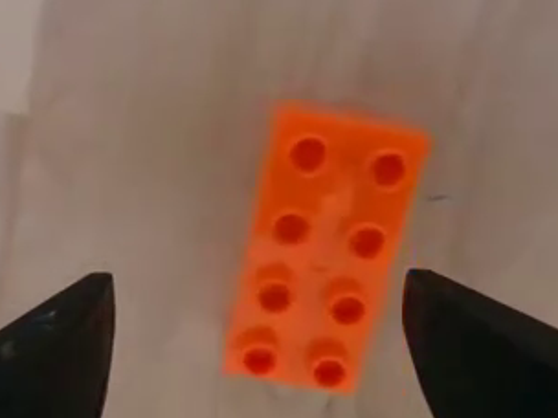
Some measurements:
The distance from the camera to the orange block at (345, 160) comes out to 0.120 meters.
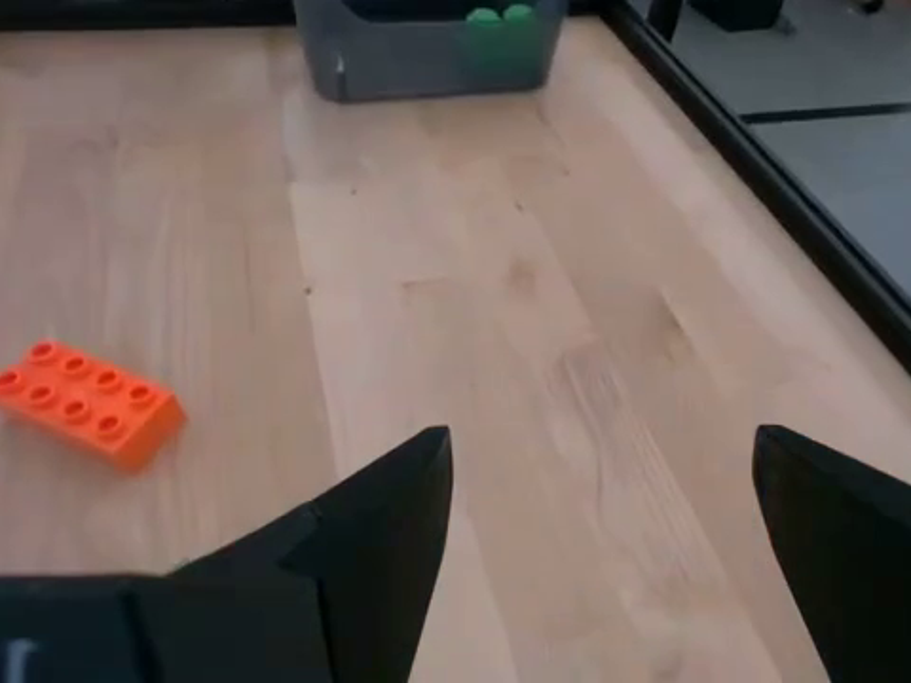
The distance from the camera to the orange block at (86, 399) comes out to 0.237 meters.
